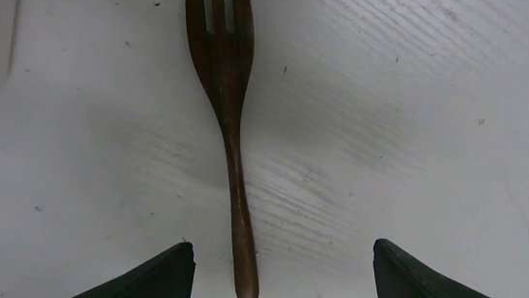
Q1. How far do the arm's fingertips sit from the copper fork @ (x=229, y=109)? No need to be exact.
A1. 0.06 m

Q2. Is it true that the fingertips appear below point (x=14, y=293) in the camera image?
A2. no

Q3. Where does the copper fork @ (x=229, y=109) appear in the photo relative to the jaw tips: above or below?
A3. above

